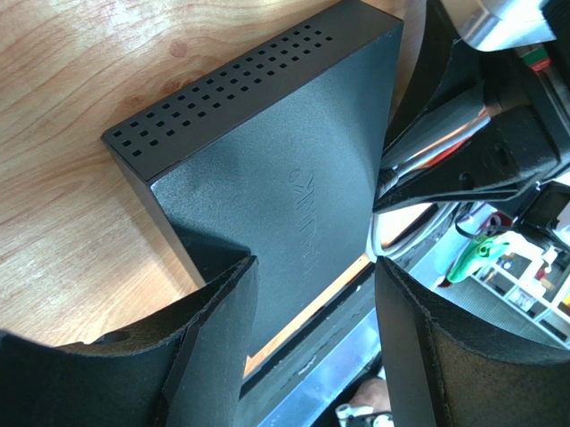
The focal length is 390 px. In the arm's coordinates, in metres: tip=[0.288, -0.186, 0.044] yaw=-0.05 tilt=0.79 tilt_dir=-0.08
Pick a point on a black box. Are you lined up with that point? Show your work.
Black box: at (248, 156)
Going straight down, the gripper lands at: (279, 234)
Error right in the image ≈ -0.009 m
Error up in the image ≈ 0.050 m
Image right, in the arm's axes = (cos(yaw), sin(yaw)) = (cos(-0.05), sin(-0.05)) = (0.999, -0.050)
Image up, in the arm's axes = (-sin(yaw), cos(yaw)) = (0.050, 0.999)
Move = error right × image right + error up × image up = -0.009 × (0.999, -0.050) + 0.050 × (0.050, 0.999) = (-0.006, 0.050) m
Target = tip + move = (0.288, -0.186) + (-0.006, 0.050) = (0.282, -0.136) m
Distance to move = √((-0.006)² + 0.050²) = 0.050 m
Lined up (within 0.02 m)? 0.050 ≥ 0.02, so no
